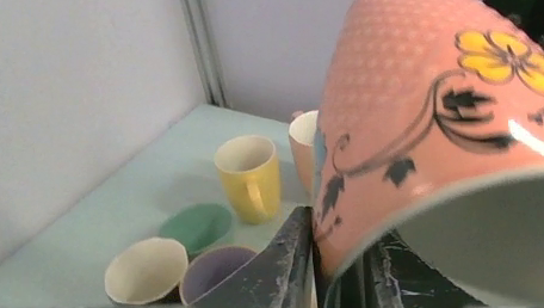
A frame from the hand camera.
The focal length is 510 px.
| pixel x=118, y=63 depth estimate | 0.833 metres. |
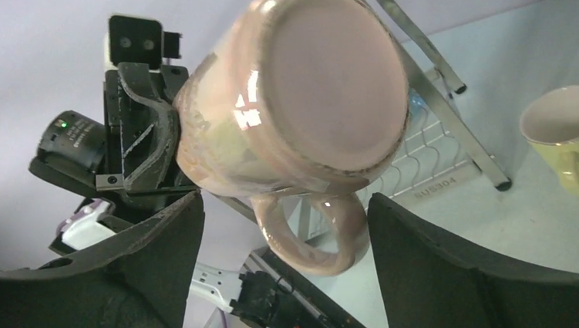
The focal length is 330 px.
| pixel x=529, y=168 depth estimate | 0.476 metres. |
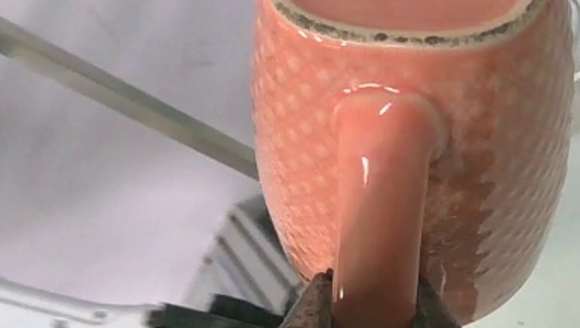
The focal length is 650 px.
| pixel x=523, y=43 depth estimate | 0.099 metres. |
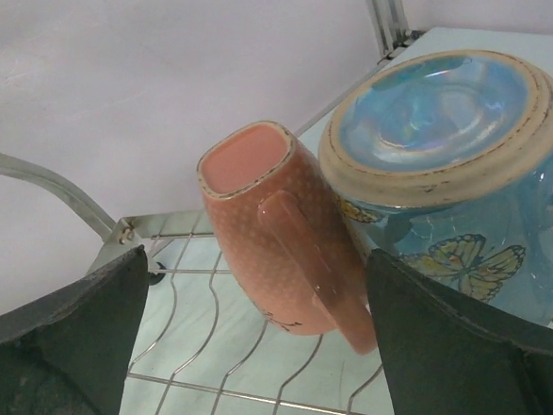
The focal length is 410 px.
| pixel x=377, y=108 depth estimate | 0.162 metres. |
